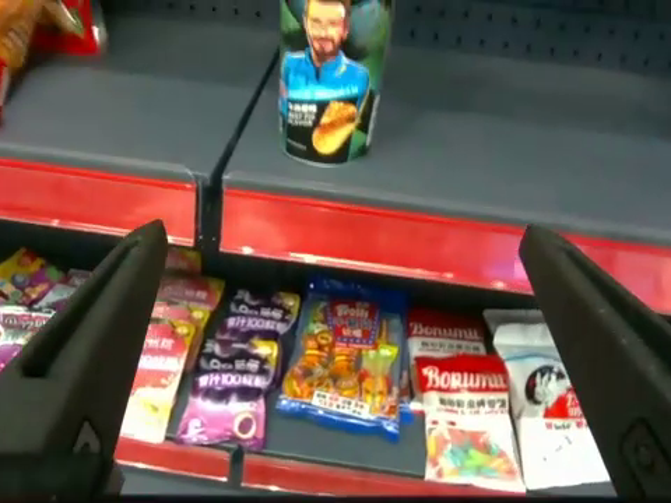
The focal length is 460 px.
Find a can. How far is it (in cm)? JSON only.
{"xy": [336, 30], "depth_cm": 24.6}
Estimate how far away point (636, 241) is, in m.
0.272
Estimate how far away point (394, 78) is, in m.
0.429
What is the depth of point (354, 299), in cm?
70.5
